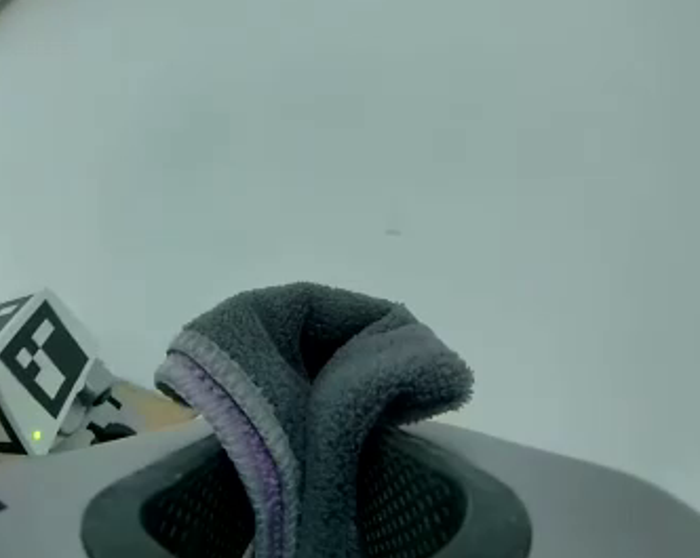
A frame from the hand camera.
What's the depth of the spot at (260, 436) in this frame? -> About 6.8 centimeters.
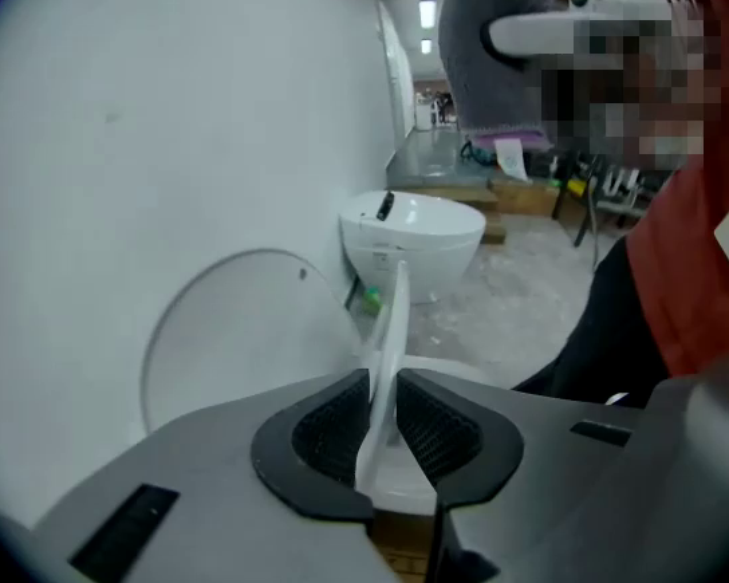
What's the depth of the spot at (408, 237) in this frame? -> About 74.6 centimeters.
